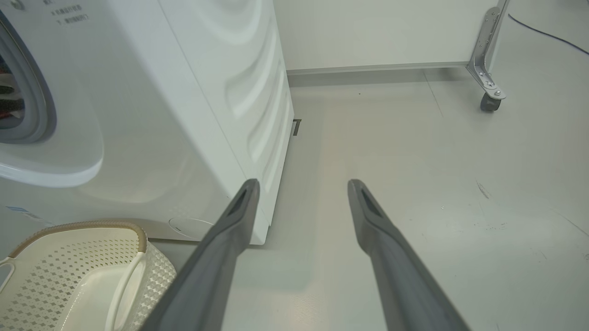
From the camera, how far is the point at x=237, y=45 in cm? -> 35.5
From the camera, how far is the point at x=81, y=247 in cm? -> 46.5
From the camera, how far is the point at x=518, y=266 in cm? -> 40.4
